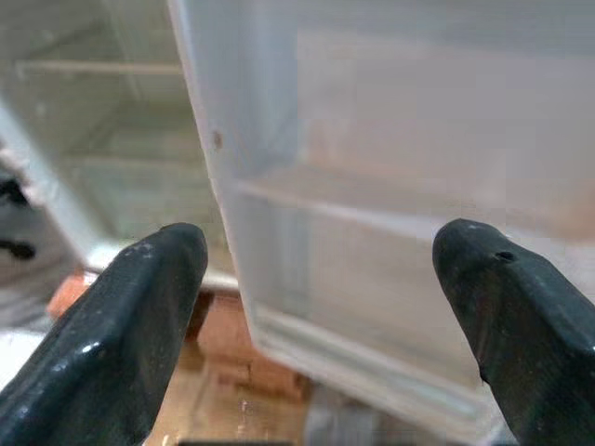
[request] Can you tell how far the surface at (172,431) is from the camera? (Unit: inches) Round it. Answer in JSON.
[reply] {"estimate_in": 31}
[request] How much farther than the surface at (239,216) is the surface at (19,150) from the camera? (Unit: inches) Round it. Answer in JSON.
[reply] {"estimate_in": 7}
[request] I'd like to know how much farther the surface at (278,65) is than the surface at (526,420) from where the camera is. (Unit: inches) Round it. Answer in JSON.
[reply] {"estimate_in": 10}
